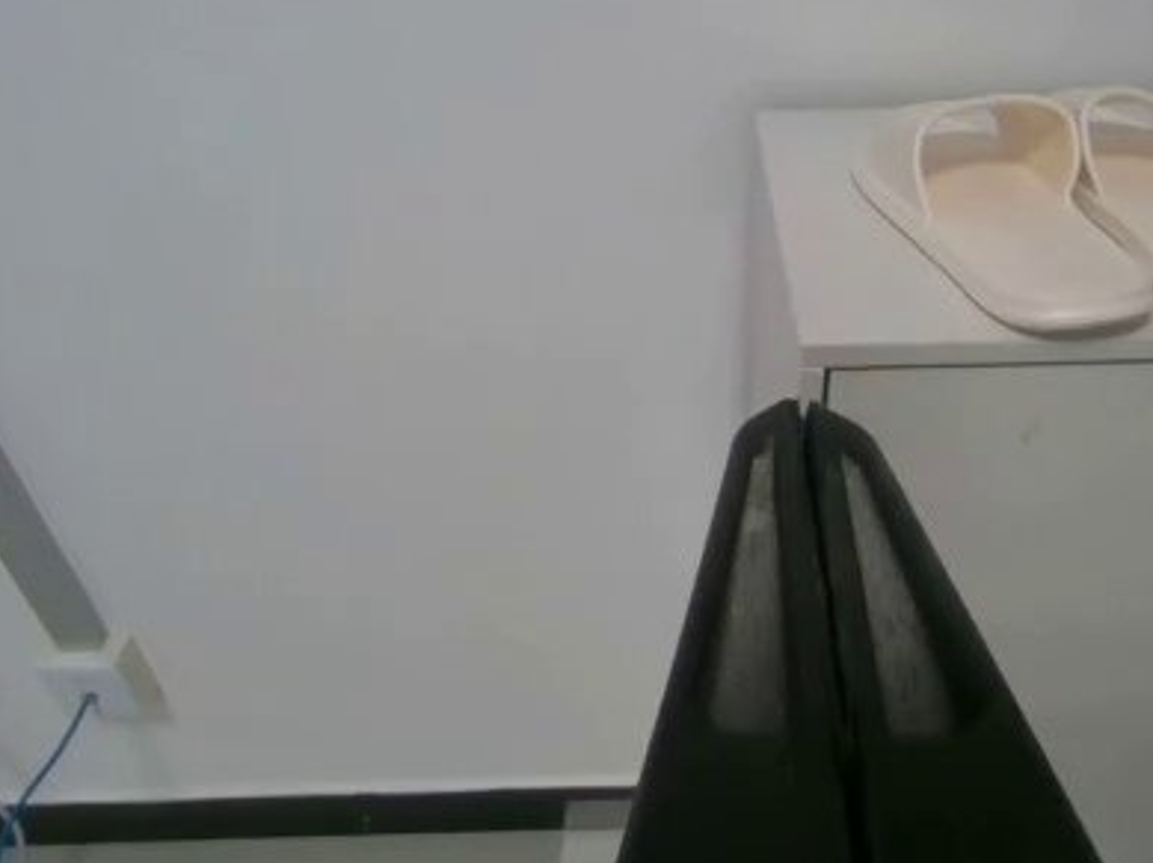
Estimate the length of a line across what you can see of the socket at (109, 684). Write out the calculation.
Real size ≈ 6.7 cm
Edges: (61, 700), (149, 673)
Size in the image = √((149 - 61)² + (700 - 673)²) = 92 px
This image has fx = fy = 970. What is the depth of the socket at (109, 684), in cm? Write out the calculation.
Depth = focal length × real size / size in the image = 970 × 6.7 / 92 = 70.6 cm
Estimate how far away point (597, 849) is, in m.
0.830
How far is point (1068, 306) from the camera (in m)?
0.300
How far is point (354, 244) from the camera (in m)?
0.522
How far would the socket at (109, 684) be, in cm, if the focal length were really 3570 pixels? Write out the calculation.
Depth = focal length × real size / size in the image = 3570 × 6.7 / 92 = 260.0 cm
